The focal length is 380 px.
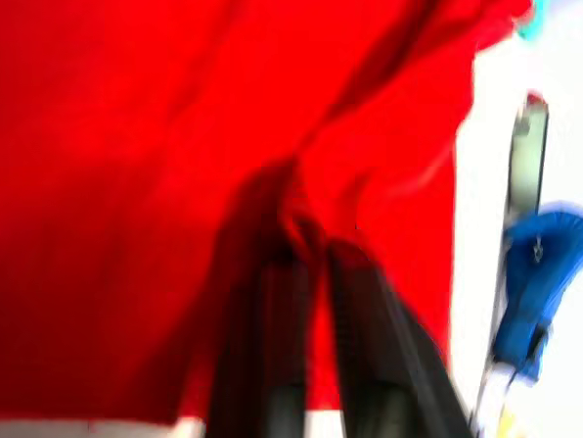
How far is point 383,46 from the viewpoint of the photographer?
0.13 meters

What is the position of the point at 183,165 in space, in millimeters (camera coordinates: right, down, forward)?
(-25, -12, 87)

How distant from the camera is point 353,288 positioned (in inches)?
2.77

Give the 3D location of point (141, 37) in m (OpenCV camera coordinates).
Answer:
(-0.034, -0.041, 0.086)

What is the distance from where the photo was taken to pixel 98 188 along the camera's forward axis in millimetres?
80

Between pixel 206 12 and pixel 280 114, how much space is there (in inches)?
1.19

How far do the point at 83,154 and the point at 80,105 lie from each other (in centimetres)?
1.1

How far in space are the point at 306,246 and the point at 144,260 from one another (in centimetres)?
3.5

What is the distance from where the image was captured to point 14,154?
78 millimetres

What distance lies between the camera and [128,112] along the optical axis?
0.08 m

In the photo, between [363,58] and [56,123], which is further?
[363,58]

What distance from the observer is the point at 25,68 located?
3.19 inches

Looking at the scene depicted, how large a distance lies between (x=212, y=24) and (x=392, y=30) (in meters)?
0.07

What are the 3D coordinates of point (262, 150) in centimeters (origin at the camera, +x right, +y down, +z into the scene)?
(-0.7, -1.7, 9.7)

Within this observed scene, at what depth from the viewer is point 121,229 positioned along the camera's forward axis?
3.14 inches

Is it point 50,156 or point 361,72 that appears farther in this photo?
point 361,72

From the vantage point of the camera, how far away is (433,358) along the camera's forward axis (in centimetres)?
6.5

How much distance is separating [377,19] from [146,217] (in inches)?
3.92

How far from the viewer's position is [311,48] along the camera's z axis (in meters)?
0.11

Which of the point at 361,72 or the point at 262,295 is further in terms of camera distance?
the point at 361,72
